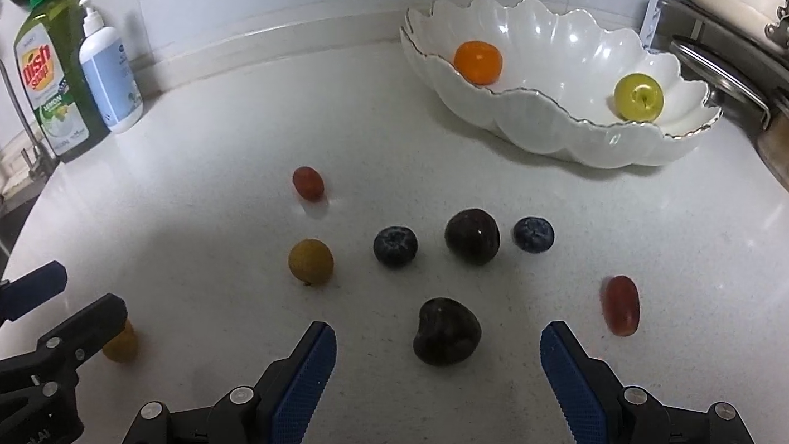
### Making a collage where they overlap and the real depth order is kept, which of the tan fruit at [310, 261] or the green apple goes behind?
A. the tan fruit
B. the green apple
B

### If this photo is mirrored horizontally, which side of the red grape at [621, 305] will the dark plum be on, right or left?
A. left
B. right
B

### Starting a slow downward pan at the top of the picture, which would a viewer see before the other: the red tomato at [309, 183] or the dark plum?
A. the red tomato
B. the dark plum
A

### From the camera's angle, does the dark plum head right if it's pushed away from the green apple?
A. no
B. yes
A

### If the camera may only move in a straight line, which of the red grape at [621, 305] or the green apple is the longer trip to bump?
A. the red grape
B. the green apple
B

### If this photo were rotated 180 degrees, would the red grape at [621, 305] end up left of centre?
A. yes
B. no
A

